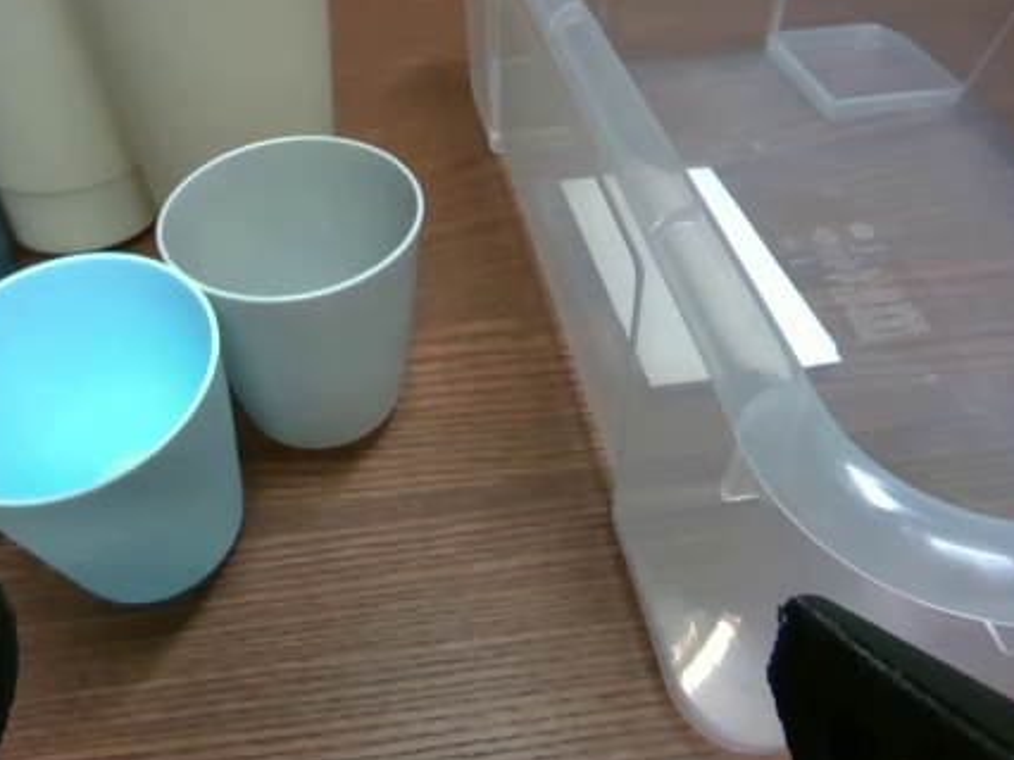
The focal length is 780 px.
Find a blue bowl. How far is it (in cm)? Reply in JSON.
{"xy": [67, 418], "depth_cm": 23.1}
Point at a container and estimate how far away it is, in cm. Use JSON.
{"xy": [791, 122], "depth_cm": 38.4}
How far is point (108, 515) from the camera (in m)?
0.171
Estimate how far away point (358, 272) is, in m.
0.272
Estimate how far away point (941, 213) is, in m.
0.331
